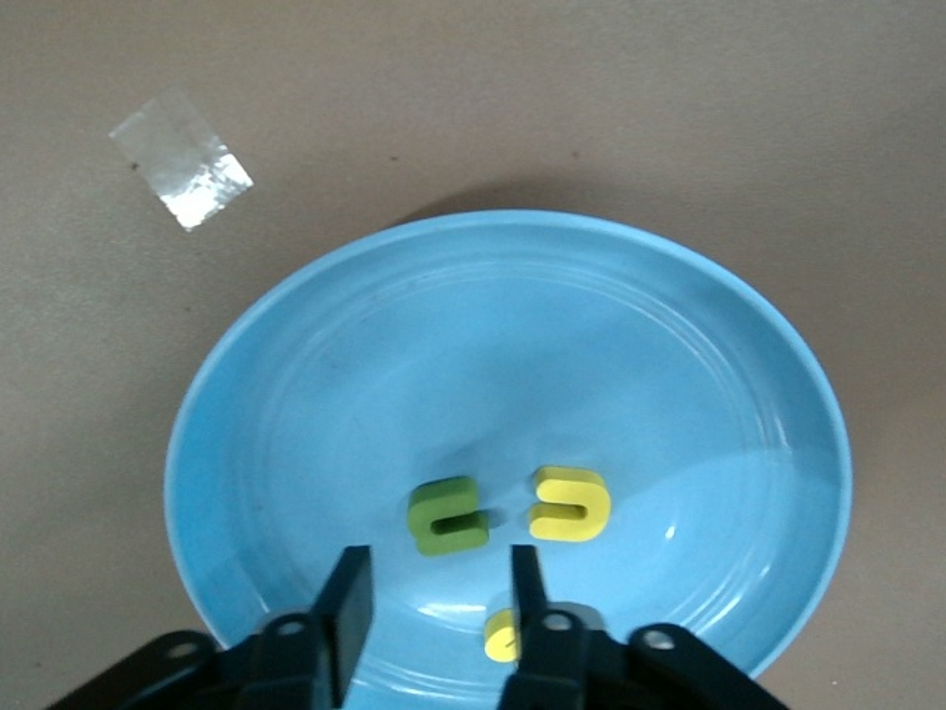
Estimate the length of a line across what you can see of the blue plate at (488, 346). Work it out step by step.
Actual size ≈ 18.5 cm
Edges: (166, 499), (841, 415)
Apparent size = √((841 - 166)² + (499 - 415)²) = 680 px
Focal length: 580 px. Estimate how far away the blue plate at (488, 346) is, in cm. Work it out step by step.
Distance from the camera = focal length × actual size / apparent size = 580 × 18.5 / 680 = 15.8 cm
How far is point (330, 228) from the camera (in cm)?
15.8
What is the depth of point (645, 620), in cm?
20.4
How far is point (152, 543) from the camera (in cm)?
20.1
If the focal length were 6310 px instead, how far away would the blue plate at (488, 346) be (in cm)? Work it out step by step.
Distance from the camera = focal length × actual size / apparent size = 6310 × 18.5 / 680 = 171.7 cm
